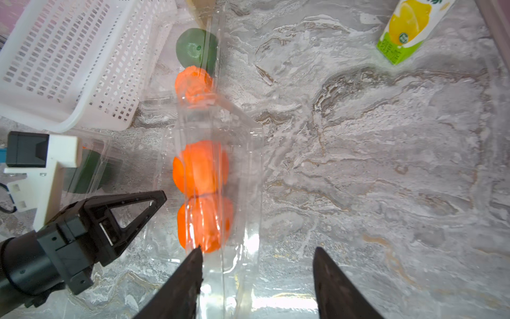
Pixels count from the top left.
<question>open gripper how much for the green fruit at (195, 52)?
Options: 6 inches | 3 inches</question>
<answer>3 inches</answer>
